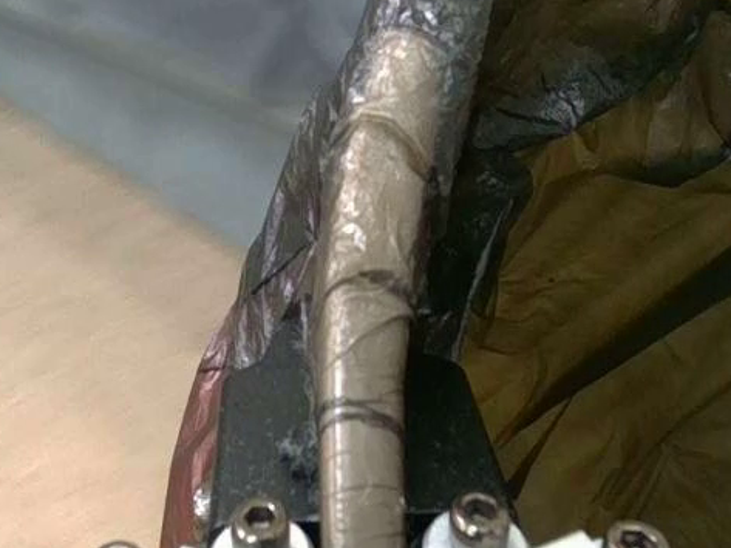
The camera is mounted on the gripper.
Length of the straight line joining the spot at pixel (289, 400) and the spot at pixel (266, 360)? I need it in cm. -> 1.0 centimetres.
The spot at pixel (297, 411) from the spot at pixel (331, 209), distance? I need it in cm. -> 2.6 centimetres.
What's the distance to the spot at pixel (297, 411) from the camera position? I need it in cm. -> 12.6 centimetres.
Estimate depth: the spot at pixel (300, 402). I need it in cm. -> 12.8 centimetres.
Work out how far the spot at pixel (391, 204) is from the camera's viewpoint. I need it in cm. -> 12.2 centimetres.
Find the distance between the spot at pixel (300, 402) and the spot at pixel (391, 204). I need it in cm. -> 3.0 centimetres.
